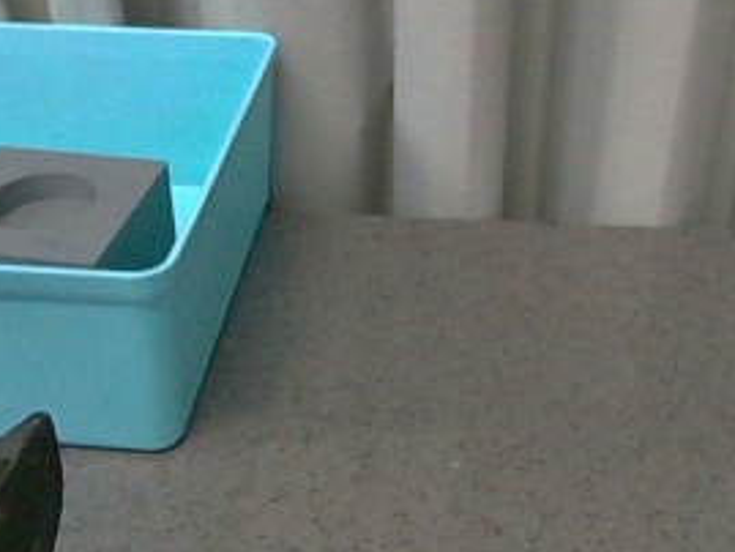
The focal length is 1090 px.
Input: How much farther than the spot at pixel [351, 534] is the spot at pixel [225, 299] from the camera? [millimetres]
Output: 106 millimetres
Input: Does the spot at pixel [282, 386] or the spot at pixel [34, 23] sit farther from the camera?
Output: the spot at pixel [34, 23]
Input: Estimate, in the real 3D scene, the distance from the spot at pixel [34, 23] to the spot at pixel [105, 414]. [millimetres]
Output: 270 millimetres
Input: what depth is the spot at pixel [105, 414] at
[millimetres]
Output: 468 millimetres
